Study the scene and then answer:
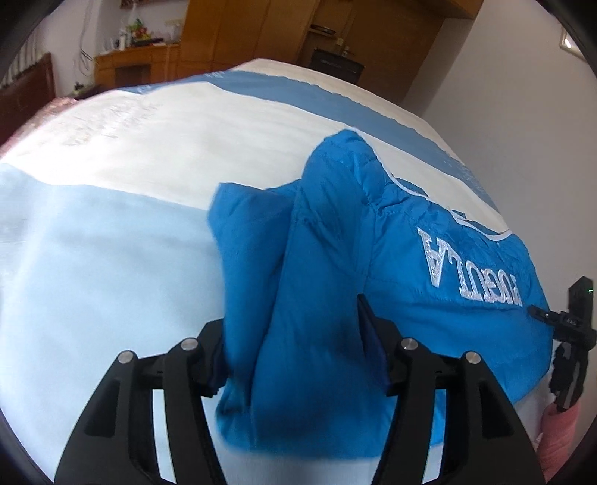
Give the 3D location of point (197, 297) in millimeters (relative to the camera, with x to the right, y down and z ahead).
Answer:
(-70, 36, 142)

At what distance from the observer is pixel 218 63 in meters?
1.440

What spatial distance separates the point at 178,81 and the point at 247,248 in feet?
1.669

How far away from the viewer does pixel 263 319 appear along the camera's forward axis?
0.098 meters

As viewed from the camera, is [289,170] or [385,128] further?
[385,128]

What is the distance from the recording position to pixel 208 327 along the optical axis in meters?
0.087

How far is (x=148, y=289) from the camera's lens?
0.433 feet

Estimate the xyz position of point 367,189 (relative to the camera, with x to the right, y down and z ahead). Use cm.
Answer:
(5.8, -4.8, 19.1)

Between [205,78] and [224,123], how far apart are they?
28.0cm

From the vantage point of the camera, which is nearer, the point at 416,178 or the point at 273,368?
the point at 273,368

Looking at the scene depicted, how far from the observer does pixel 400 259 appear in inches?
6.35

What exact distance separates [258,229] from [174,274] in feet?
0.255

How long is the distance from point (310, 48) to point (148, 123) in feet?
6.329

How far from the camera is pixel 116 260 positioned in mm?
133

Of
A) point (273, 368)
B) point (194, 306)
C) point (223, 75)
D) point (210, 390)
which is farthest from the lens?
point (223, 75)

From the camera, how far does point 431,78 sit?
1.549m

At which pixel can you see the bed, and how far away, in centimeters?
(112, 269), 12.9 centimeters

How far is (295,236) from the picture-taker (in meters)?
0.130
